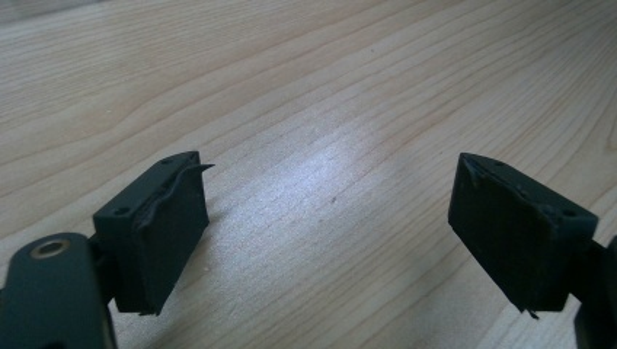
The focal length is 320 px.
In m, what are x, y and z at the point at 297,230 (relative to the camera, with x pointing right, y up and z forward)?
(-0.003, -0.020, 0.111)

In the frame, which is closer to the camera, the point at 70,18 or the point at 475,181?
the point at 475,181

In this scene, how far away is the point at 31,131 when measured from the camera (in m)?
0.113

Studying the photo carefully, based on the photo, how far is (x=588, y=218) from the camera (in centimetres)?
6.3

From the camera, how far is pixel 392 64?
155mm

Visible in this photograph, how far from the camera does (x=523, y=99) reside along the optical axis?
0.158 metres

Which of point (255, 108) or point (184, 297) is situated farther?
point (255, 108)

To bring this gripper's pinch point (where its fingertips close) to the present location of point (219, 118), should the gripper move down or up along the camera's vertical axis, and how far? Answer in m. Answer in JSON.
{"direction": "up", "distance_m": 0.029}

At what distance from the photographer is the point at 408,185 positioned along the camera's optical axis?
0.413 feet

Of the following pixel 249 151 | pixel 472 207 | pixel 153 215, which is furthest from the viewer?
pixel 249 151

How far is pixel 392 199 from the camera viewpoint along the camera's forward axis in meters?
0.122

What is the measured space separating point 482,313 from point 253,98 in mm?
118

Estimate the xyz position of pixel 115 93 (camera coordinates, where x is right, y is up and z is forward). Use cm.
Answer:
(-7.6, 3.2, 12.5)

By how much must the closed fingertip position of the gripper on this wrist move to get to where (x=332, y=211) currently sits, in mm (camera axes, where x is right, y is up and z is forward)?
(-1, -7, 4)

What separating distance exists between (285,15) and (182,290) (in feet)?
0.444

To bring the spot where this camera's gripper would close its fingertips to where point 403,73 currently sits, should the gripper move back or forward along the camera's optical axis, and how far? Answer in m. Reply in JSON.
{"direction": "forward", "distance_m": 0.041}

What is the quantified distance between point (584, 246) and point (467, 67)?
0.123m

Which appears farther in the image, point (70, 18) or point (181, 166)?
point (70, 18)

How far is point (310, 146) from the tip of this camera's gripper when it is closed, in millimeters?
25

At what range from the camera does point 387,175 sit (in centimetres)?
12.6

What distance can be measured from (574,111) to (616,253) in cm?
13.4

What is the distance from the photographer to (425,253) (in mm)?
114

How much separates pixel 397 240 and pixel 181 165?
0.078 meters

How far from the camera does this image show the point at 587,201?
13.6cm

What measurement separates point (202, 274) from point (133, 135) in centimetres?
5.9

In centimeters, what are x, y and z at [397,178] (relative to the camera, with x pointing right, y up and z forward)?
(3.7, -0.2, 12.7)

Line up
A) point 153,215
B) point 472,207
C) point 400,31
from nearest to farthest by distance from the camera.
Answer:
point 153,215 < point 472,207 < point 400,31
